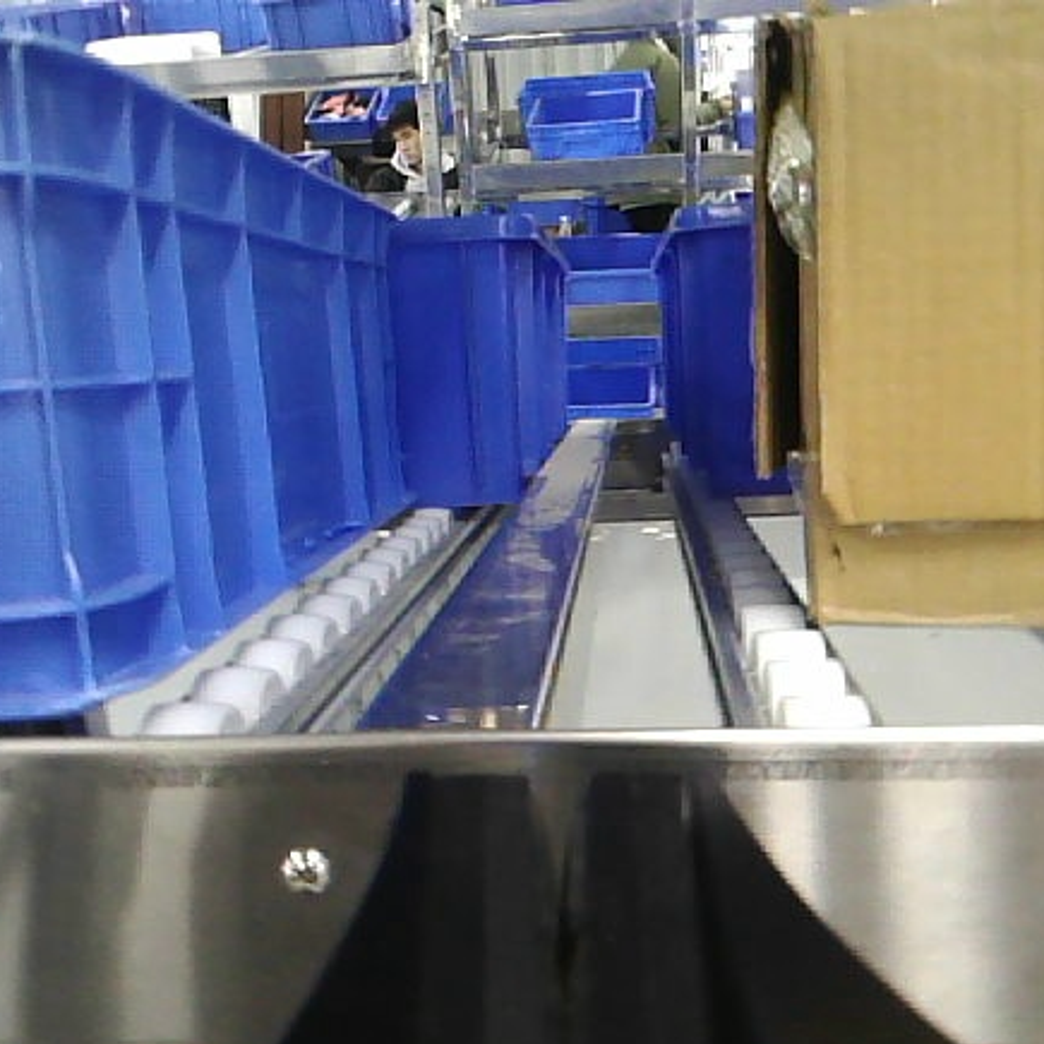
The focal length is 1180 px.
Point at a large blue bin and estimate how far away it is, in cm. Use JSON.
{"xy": [476, 282], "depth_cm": 70.4}
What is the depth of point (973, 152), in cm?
36.6
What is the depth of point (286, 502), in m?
0.460
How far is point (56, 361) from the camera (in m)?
0.293
